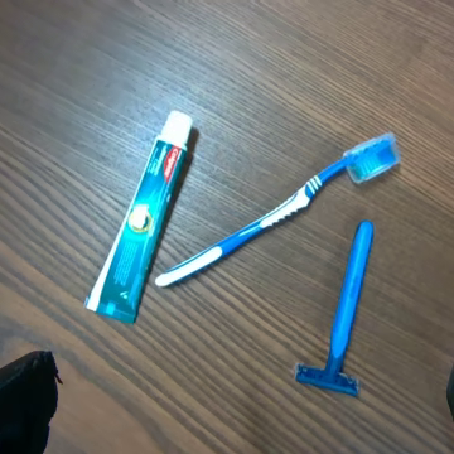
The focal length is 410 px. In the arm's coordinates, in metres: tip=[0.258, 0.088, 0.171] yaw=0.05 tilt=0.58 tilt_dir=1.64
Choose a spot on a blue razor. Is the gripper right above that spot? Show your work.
Blue razor: pixel (328, 378)
Going straight down, the gripper lands at: (257, 310)
Gap right in the picture: about 0.046 m
Gap up in the picture: about -0.042 m
Picture right, in the arm's axes = (cos(yaw), sin(yaw)) = (cos(0.05), sin(0.05)) = (0.999, 0.050)
Picture up, in the arm's axes = (-sin(yaw), cos(yaw)) = (-0.050, 0.999)
Move = gap right * picture right + gap up * picture up = 0.046 * (0.999, 0.050) + (-0.042) * (-0.050, 0.999) = (0.048, -0.040) m
Target = tip + move = (0.258, 0.088) + (0.048, -0.040) = (0.306, 0.048) m
Distance to move = sqrt(0.048^2 + (-0.040)^2) = 0.062 m
Lined up (within 0.02 m)? 0.062 >= 0.02, so no
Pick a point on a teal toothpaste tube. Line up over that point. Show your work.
Teal toothpaste tube: pixel (112, 300)
Going straight down, the gripper lands at: (257, 310)
Gap right in the picture: about -0.097 m
Gap up in the picture: about 0.006 m
Picture right, in the arm's axes = (cos(yaw), sin(yaw)) = (cos(0.05), sin(0.05)) = (0.999, 0.050)
Picture up, in the arm's axes = (-sin(yaw), cos(yaw)) = (-0.050, 0.999)
Move = gap right * picture right + gap up * picture up = -0.097 * (0.999, 0.050) + 0.006 * (-0.050, 0.999) = (-0.097, 0.001) m
Target = tip + move = (0.258, 0.088) + (-0.097, 0.001) = (0.161, 0.089) m
Distance to move = sqrt((-0.097)^2 + 0.001^2) = 0.097 m
Lined up to begin with (within 0.02 m)? 0.097 >= 0.02, so no
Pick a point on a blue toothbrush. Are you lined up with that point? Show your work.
Blue toothbrush: pixel (371, 158)
Going straight down, the gripper lands at: (257, 310)
Gap right in the picture: about 0.076 m
Gap up in the picture: about 0.103 m
Picture right, in the arm's axes = (cos(yaw), sin(yaw)) = (cos(0.05), sin(0.05)) = (0.999, 0.050)
Picture up, in the arm's axes = (-sin(yaw), cos(yaw)) = (-0.050, 0.999)
Move = gap right * picture right + gap up * picture up = 0.076 * (0.999, 0.050) + 0.103 * (-0.050, 0.999) = (0.071, 0.107) m
Target = tip + move = (0.258, 0.088) + (0.071, 0.107) = (0.329, 0.195) m
Distance to move = sqrt(0.071^2 + 0.107^2) = 0.128 m
Lined up (within 0.02 m)? 0.128 >= 0.02, so no
